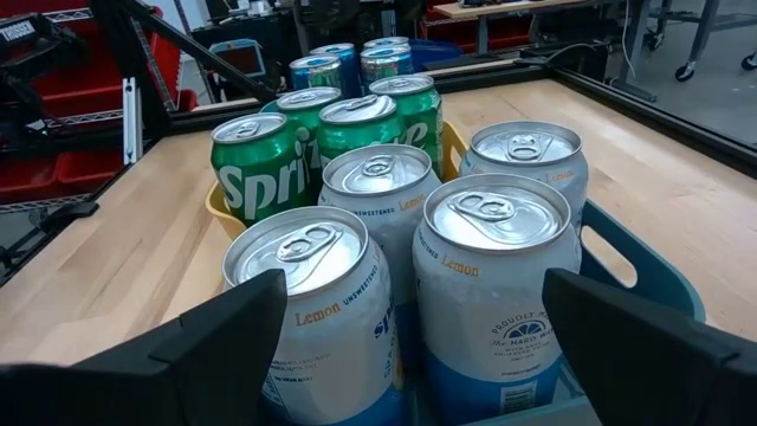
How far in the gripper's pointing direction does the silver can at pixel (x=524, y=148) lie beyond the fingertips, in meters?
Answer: Looks like 0.094 m.
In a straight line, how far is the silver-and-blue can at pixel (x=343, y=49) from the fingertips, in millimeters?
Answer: About 364 mm straight-line.
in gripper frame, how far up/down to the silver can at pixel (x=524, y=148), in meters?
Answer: It's 0.020 m up.
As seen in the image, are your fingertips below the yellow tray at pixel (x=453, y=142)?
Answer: Yes.
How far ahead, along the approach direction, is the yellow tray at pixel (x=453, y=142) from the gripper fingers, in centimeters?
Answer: Around 23.4 cm to go.
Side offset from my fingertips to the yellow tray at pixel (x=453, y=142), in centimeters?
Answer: It comes to 5.3 cm to the right.
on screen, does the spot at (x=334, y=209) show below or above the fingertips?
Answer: In the image, the spot at (x=334, y=209) is above the fingertips.
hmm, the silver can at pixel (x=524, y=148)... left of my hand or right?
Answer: That's right.
